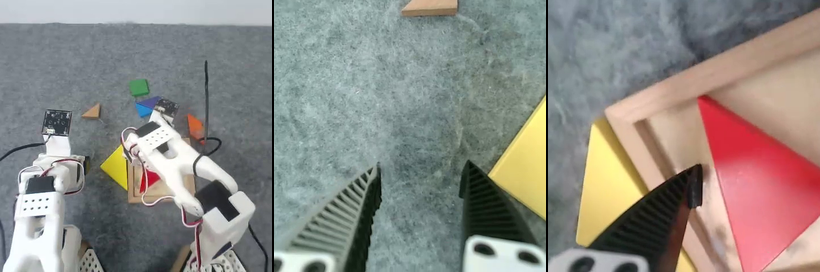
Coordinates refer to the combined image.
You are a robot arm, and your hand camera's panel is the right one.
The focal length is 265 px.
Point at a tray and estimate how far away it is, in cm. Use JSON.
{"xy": [761, 54], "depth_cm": 9.3}
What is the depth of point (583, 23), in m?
0.10
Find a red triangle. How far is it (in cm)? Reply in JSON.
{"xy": [761, 178], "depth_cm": 11.1}
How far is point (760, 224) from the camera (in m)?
0.12
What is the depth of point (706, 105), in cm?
10.1
